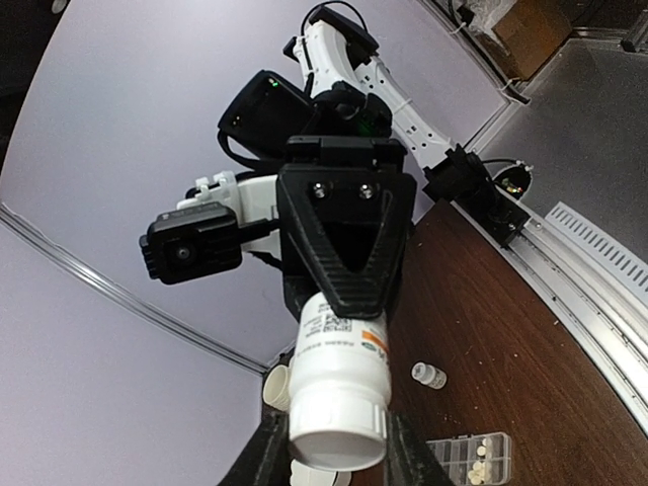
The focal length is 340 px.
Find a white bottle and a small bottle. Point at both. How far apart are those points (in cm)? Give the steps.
White bottle: pixel (340, 387), depth ≈ 8.8 cm
Small bottle: pixel (428, 375), depth ≈ 44.4 cm
Offset across the image ≈ 18.8 cm
Depth offset = 44.4 - 8.8 = 35.6 cm
Total distance = sqrt(offset across the image^2 + depth offset^2) = sqrt(18.8^2 + 35.6^2) = 40.3 cm
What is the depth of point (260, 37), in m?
0.571
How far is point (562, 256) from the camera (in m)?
0.401
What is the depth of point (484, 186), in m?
0.519
